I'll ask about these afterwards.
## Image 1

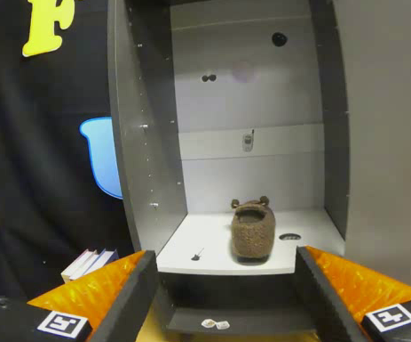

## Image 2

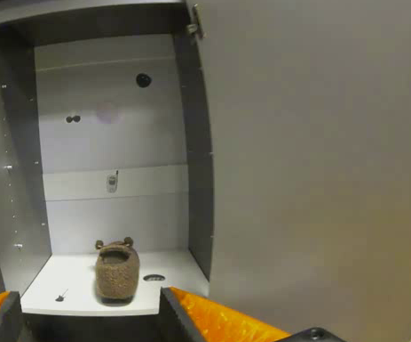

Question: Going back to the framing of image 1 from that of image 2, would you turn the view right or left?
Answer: left

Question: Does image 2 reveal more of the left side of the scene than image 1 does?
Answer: no

